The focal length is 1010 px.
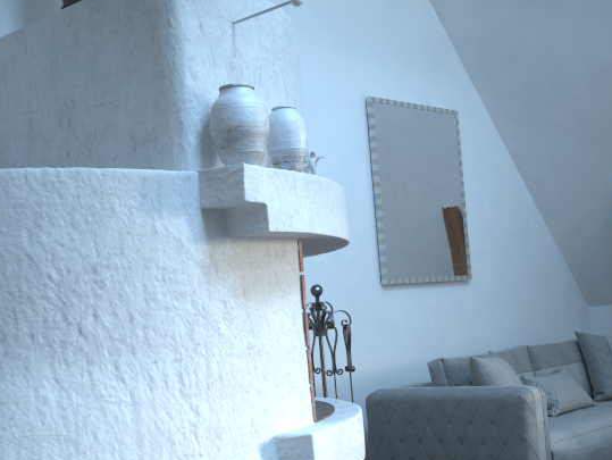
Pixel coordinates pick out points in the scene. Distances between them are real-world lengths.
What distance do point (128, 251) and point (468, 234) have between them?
419 cm

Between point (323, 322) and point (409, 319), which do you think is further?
point (409, 319)

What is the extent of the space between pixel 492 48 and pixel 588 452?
2.98 meters

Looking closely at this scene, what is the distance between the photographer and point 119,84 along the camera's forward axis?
3.69m

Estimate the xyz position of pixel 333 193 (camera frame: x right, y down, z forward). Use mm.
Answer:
(108, -141, 3975)

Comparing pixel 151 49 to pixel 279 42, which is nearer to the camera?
pixel 151 49

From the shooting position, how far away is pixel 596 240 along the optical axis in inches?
304

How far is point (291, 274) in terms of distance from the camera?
3.82m

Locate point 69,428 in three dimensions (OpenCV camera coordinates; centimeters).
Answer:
(-71, 60, 302)

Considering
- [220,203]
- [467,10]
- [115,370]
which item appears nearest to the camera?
[115,370]

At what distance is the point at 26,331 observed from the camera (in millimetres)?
3077

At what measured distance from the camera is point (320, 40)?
6173mm

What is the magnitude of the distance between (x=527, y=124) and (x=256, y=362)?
434 centimetres

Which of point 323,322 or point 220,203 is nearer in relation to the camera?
point 220,203

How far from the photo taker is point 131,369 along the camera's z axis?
3.19 m

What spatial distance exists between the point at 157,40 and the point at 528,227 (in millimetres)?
4718

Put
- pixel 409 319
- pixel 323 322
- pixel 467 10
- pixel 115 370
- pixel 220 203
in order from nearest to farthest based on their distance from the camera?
pixel 115 370, pixel 220 203, pixel 323 322, pixel 409 319, pixel 467 10

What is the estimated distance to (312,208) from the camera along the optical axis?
3741 mm

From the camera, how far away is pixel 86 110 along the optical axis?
12.6 feet

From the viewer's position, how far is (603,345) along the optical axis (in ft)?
21.9

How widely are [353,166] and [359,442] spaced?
101 inches

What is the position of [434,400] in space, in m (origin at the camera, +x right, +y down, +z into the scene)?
(0.70, 0.92, 5.39)

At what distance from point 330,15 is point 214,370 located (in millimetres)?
3413
